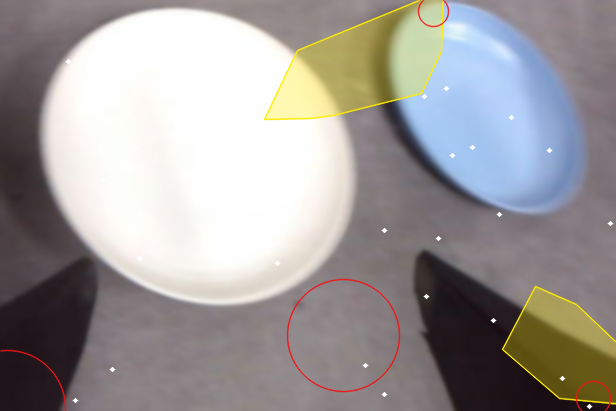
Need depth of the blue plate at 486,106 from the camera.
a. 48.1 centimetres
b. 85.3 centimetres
a
